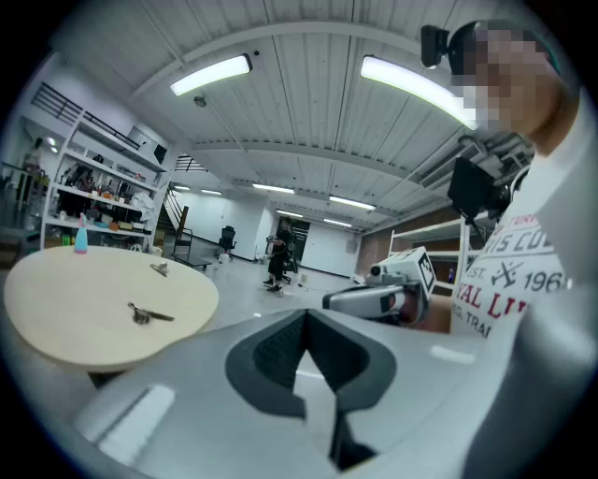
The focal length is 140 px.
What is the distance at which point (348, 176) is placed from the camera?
112.93 inches

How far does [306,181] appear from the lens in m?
3.640

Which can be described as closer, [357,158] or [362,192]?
[357,158]

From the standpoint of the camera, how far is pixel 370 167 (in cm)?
212.4

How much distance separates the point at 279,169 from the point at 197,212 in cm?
403.9

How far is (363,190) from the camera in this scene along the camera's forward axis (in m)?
3.302

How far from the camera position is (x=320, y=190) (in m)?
3.946

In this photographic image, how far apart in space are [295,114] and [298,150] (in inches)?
26.84

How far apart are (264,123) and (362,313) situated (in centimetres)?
266.1

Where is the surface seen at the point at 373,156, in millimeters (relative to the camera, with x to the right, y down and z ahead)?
(1241, -1414, 2050)

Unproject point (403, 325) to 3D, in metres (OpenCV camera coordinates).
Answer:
(0.145, 0.121, 0.156)

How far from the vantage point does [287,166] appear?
10.076 feet

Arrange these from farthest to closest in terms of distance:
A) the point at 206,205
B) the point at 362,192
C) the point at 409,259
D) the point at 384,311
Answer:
the point at 206,205 → the point at 362,192 → the point at 409,259 → the point at 384,311

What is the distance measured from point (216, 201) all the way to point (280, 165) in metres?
3.384

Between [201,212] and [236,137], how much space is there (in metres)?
3.995

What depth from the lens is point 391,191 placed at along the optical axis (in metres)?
2.841

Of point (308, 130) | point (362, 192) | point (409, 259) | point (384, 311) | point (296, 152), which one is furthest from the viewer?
point (362, 192)

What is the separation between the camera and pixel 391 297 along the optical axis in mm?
151

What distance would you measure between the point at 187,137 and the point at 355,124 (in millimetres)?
3430

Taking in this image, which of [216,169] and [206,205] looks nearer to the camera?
[216,169]

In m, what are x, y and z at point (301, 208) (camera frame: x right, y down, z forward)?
(0.033, -1.182, 5.231)

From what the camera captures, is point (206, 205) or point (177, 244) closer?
point (177, 244)

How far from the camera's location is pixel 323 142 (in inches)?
81.42
